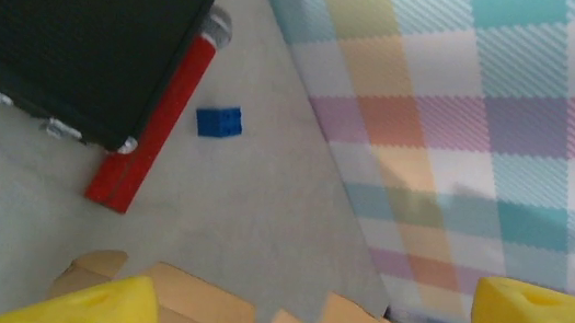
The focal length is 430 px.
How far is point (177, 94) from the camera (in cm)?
41.4
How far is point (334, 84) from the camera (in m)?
0.62
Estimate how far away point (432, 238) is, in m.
0.73
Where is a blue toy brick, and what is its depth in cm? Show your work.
Pixel: (215, 123)
Endpoints: (198, 123), (240, 122)
Size in the image = sqrt((240 - 198)**2 + (123 - 122)**2) = 42 px
Physical size ~ 4.8 cm
Depth = focal length * physical size / size in the image = 430 * 4.8 / 42 = 49.1 cm
